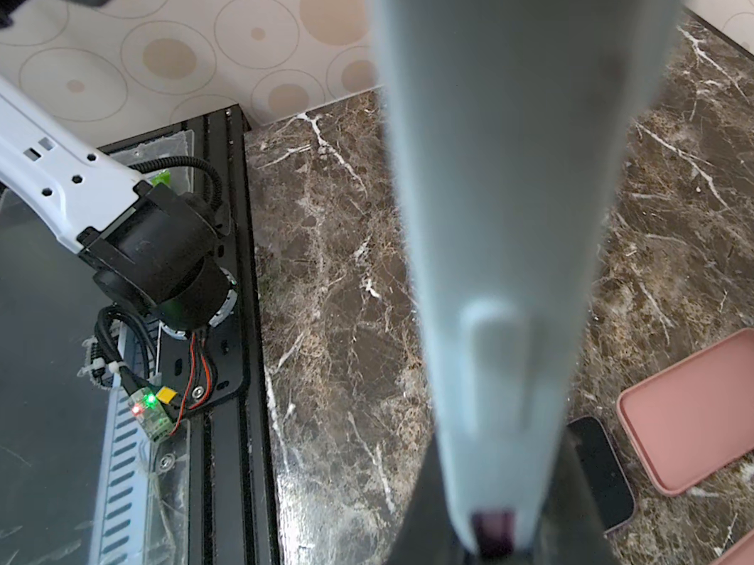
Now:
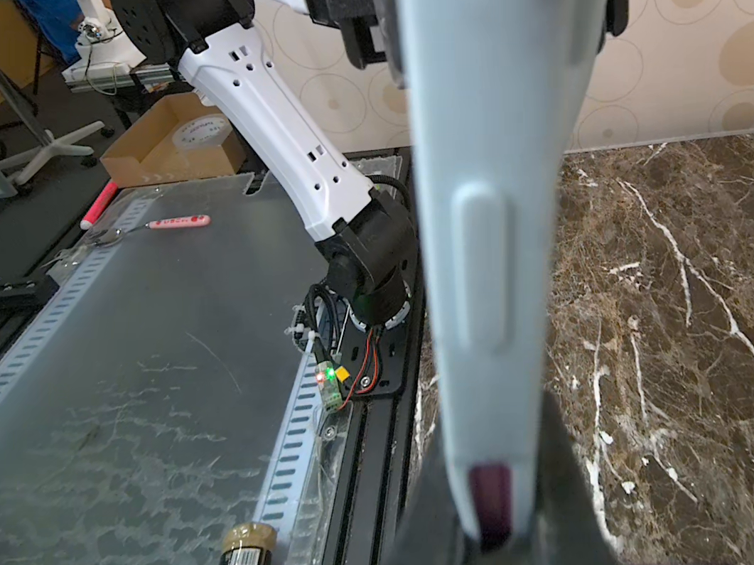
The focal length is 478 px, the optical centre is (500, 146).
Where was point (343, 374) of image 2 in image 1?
[168, 394]
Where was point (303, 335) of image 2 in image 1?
[105, 371]
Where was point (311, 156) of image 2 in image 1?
[32, 154]
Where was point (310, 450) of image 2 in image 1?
[145, 491]
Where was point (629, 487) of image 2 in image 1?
moved
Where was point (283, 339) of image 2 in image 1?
[79, 382]
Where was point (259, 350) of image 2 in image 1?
[48, 406]
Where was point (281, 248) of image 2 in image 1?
[56, 278]
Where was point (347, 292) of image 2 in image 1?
[144, 304]
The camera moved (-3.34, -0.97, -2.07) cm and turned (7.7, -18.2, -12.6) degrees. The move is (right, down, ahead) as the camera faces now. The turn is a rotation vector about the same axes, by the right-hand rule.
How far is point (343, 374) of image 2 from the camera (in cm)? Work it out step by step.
Same point in image 1: (168, 394)
Lens distortion: small, but non-square pixels can throw off triangulation
Depth ≈ 48.5 cm
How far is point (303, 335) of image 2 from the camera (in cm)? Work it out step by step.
Same point in image 1: (105, 371)
Lens distortion: small, but non-square pixels can throw off triangulation
Depth ≈ 53.7 cm
